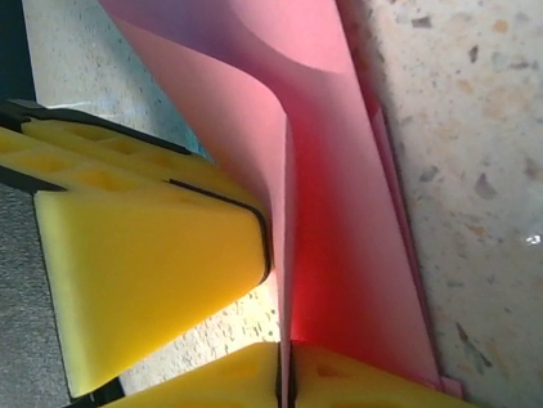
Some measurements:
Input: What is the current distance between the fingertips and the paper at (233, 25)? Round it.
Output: I estimate 0.07 m.
